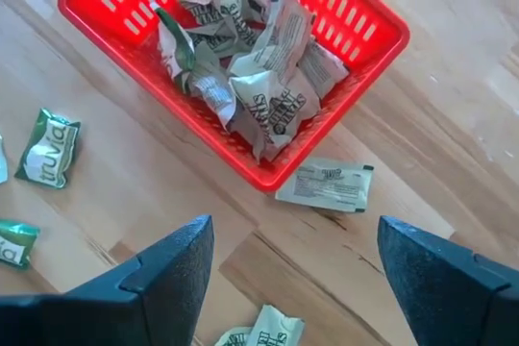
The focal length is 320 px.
A caption banner slides in from one edge of the photo. From which edge, bottom or top, must it come to cover the cream packet at (277,331) before the white packet at (328,184)?
bottom
If this photo were flipped upside down, would the white packet at (328,184) appear below the cream packet at (277,331)?
yes
Which thirds line could the red basket at (359,30) reach without crossing the centre of the frame: right or left?
right
